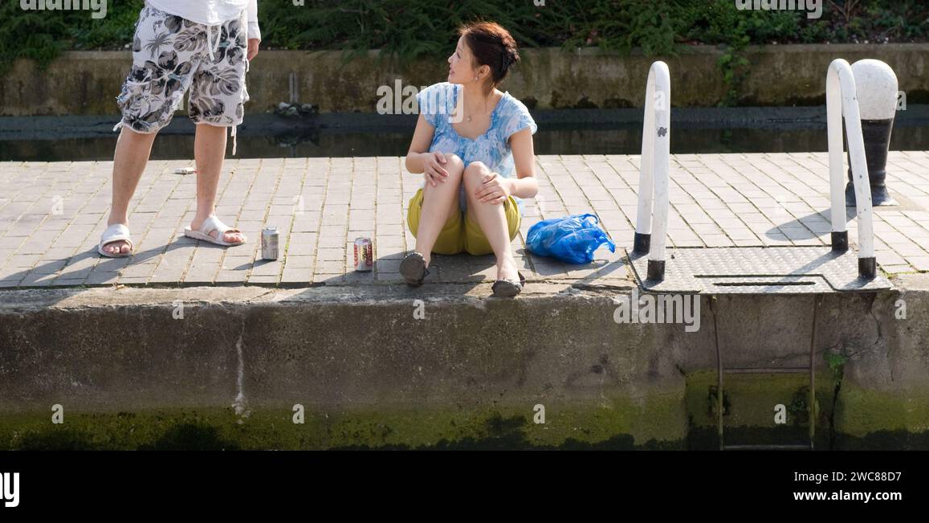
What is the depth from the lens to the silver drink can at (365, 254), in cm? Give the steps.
Edges: (363, 237), (364, 272)
Real span across the line of sight ≈ 13.5 cm
Span in the image = √((364 - 363)² + (272 - 237)²) = 35 px
Focal length ≈ 1370 px
Distance = focal length · real span / span in the image = 1370 · 13.5 / 35 = 528.4 cm
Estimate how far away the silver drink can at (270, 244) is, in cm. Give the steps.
Edges: (270, 227), (270, 261)
Real span across the line of sight ≈ 13.5 cm
Span in the image = 261 - 227 = 34 px
Distance = focal length · real span / span in the image = 1370 · 13.5 / 34 = 544.0 cm
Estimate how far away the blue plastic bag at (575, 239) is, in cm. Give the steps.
Edges: (526, 249), (608, 235)
Real span across the line of sight ≈ 32.7 cm
Span in the image = √((608 - 526)² + (249 - 235)²) = 83 px
Distance = focal length · real span / span in the image = 1370 · 32.7 / 83 = 539.7 cm
